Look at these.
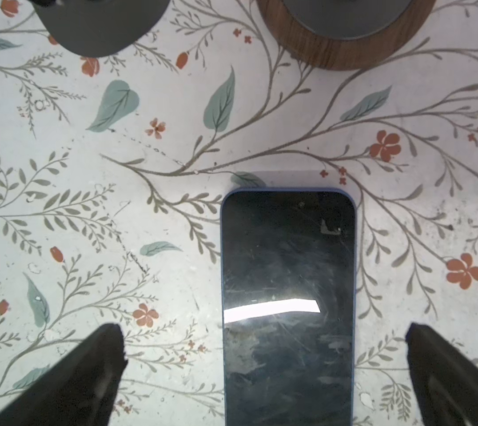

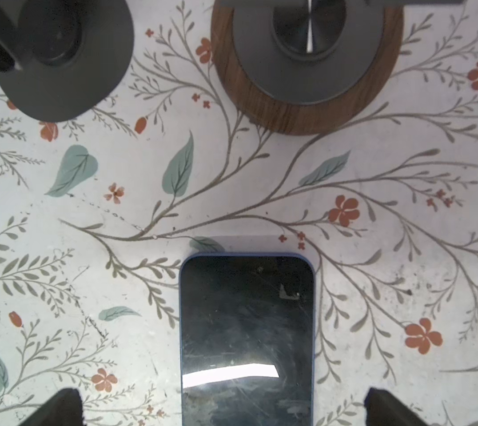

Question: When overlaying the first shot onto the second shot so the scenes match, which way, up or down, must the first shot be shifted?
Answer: Down.

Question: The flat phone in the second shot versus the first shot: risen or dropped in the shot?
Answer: Dropped.

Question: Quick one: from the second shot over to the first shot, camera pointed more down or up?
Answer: Down.

